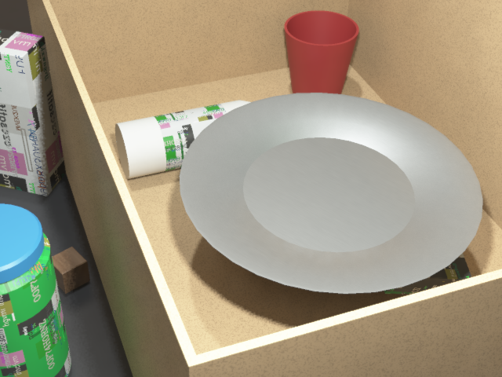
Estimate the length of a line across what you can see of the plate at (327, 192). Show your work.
Physical size ~ 26.0 cm
Edge pixels: (180, 180), (481, 205)
Size in the image = sqrt((481 - 180)**2 + (205 - 180)**2) = 302 px
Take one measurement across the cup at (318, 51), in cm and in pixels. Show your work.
Physical size ~ 7.7 cm
Edge pixels: (287, 51), (352, 52)
Size in the image = sqrt((352 - 287)**2 + (52 - 51)**2) = 65 px
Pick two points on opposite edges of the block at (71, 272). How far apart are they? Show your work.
Physical size ~ 3.5 cm
Edge pixels: (62, 252), (78, 286)
Size in the image = sqrt((78 - 62)**2 + (286 - 252)**2) = 38 px
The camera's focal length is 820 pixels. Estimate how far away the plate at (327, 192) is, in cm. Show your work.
Distance from the camera = focal length * physical size / size in the image = 820 * 26.0 / 302 = 70.6 cm
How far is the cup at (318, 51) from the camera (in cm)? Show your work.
Distance from the camera = focal length * physical size / size in the image = 820 * 7.7 / 65 = 97.1 cm
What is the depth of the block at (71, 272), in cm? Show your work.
Distance from the camera = focal length * physical size / size in the image = 820 * 3.5 / 38 = 75.5 cm
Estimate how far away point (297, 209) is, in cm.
70.6
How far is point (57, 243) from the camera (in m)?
0.80
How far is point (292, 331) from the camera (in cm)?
43.0
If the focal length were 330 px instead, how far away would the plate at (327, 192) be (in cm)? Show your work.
Distance from the camera = focal length * physical size / size in the image = 330 * 26.0 / 302 = 28.4 cm
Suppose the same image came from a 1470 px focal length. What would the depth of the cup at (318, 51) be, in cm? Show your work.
Distance from the camera = focal length * physical size / size in the image = 1470 * 7.7 / 65 = 174.1 cm
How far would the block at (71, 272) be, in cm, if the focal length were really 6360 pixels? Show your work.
Distance from the camera = focal length * physical size / size in the image = 6360 * 3.5 / 38 = 585.8 cm
